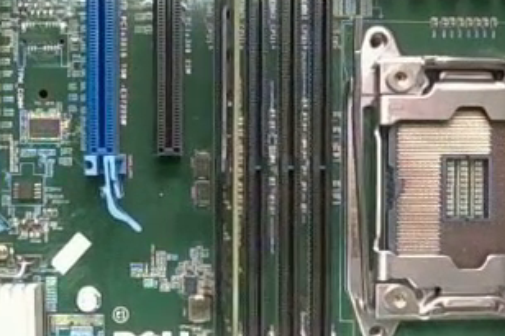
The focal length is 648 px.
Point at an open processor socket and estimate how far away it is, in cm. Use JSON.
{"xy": [468, 189], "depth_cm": 20.7}
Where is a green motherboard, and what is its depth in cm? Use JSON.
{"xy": [66, 94], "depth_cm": 20.5}
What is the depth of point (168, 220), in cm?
20.6
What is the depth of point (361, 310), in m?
0.207
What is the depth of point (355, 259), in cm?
20.6
